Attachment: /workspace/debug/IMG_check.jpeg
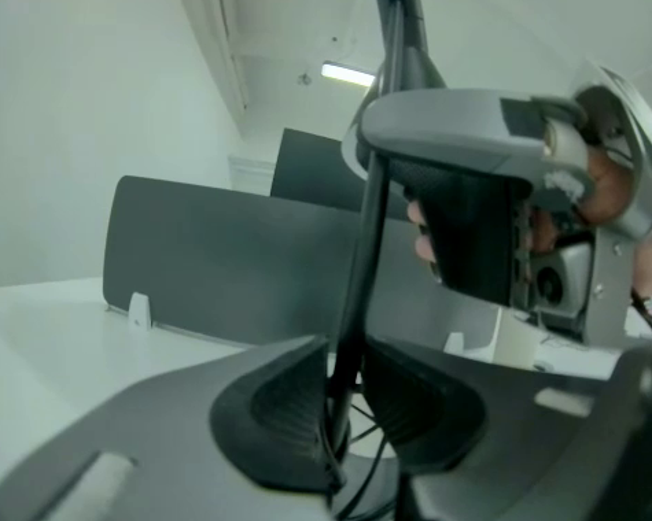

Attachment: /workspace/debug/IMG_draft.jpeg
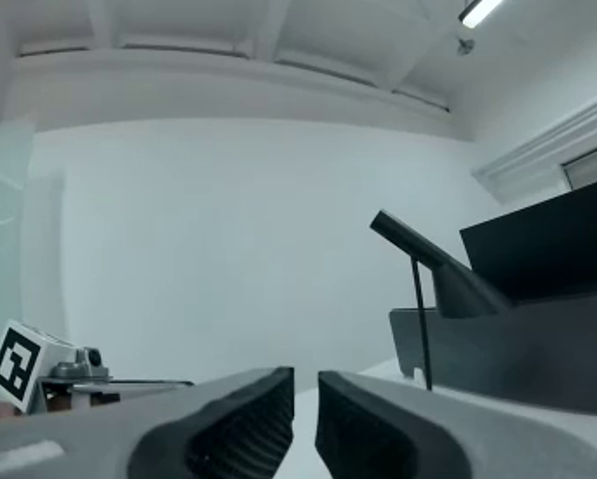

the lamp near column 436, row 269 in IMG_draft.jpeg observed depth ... 1.5 ft
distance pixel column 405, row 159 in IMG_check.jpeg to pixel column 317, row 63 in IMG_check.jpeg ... 9.9 ft
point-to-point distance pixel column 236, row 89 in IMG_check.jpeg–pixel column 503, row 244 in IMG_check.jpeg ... 11.8 ft
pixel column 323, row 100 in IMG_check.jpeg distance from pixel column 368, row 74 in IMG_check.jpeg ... 4.2 ft
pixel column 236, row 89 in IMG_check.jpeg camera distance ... 7.6 ft
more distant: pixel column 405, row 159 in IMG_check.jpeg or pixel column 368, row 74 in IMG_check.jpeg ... pixel column 368, row 74 in IMG_check.jpeg
